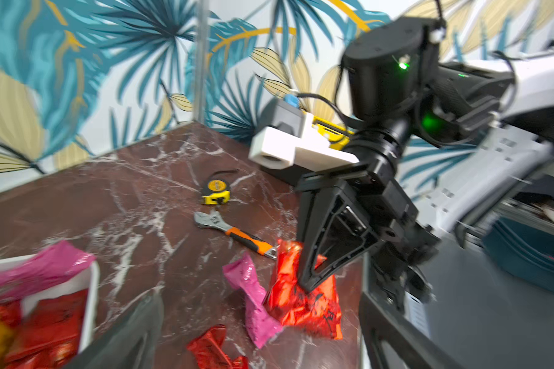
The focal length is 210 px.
Input: How much approach distance remains between the fingertips and the pink tea bag located at (263, 326) (centimetres)? Leave out the unit.
Output: 12.4
Input: In the tool frame, what's the up-or-down component of the offset to the pink tea bag located at (263, 326) from the tool axis (centimetres)? Leave out the unit. Count down as positive.
Output: +23.0
Input: Give me the side offset to the pink tea bag located at (263, 326), measured from the fingertips. Give it in centimetres. Leave out the unit. Count right as positive.
Output: +0.6
